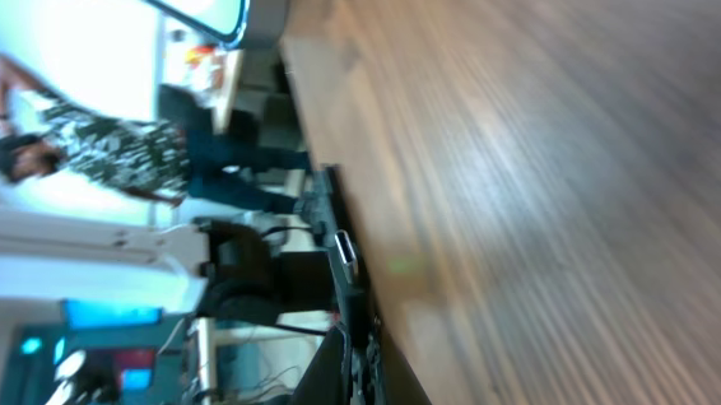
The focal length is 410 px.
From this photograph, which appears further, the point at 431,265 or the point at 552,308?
the point at 431,265

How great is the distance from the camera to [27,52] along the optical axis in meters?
2.334

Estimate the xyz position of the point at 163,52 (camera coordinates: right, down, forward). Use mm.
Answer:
(-1167, -889, 2424)

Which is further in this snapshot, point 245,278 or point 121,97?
point 121,97

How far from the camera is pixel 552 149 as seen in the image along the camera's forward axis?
23.5cm

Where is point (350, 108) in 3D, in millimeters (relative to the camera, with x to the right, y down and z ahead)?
(-11, -111, 487)

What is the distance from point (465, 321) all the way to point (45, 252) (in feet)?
0.988

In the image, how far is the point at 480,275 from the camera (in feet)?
0.935

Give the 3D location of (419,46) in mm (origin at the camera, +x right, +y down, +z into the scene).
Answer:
(52, -137, 359)

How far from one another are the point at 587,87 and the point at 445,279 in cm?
16.8

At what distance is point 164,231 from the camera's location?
1.168 ft

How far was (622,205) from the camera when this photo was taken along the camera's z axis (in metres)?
0.199

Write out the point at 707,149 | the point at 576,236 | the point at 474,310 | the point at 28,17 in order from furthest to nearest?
the point at 28,17 > the point at 474,310 > the point at 576,236 > the point at 707,149

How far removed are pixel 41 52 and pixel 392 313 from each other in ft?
9.452

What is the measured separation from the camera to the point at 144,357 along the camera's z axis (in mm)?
1893

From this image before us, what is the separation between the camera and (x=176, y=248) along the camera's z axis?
34.6 centimetres

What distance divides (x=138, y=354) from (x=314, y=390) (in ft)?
7.152

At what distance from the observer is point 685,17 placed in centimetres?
17.6

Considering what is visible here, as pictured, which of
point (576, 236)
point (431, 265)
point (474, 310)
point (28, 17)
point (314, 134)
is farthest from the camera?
point (28, 17)

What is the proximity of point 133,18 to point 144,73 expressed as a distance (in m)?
0.316

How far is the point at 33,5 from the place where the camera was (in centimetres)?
224.9

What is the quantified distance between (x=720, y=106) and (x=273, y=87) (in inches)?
92.71

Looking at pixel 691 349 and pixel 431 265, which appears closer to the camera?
pixel 691 349
